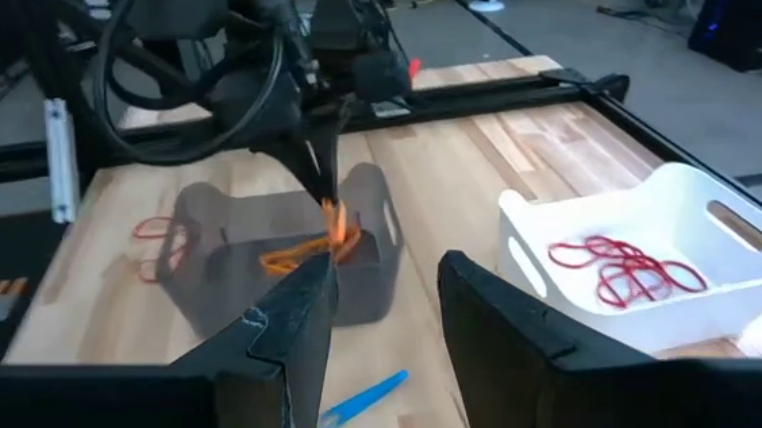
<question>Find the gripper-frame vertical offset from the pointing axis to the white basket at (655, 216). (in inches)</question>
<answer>4.4 inches down</answer>
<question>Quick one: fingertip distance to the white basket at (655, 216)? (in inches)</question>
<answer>~17.0 inches</answer>
